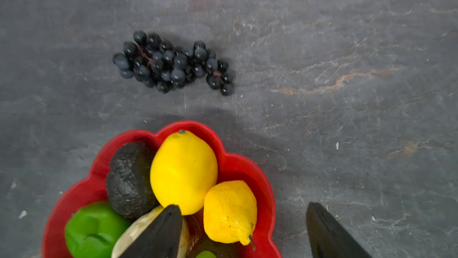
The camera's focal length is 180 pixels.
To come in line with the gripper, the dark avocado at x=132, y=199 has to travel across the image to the right.
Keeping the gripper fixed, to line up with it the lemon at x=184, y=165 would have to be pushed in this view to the right.
